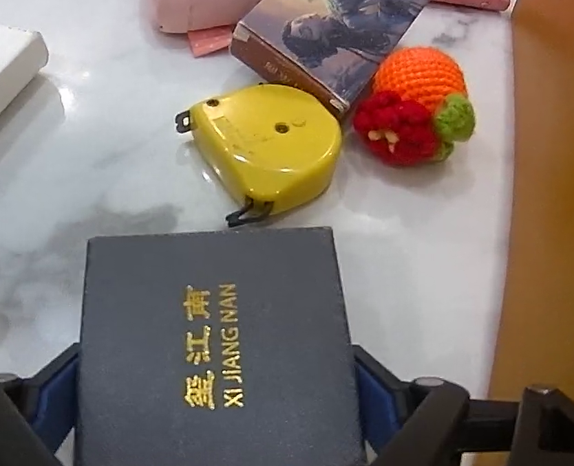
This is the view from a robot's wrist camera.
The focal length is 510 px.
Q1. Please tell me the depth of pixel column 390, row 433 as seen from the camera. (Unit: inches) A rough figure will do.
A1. I'd say 4 inches.

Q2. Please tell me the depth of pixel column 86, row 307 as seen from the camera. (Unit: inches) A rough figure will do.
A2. I'd say 5 inches.

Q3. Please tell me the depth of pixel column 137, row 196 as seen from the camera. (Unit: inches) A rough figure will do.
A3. I'd say 8 inches.

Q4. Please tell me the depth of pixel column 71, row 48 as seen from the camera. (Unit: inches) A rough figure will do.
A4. I'd say 10 inches.

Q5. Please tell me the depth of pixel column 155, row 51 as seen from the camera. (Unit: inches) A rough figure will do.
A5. I'd say 10 inches.

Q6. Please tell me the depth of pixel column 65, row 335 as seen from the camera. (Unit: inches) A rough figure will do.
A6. I'd say 6 inches.

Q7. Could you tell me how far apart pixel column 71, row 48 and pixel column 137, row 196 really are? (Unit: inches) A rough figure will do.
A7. The distance is about 4 inches.

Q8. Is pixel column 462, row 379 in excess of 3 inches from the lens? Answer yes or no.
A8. Yes.

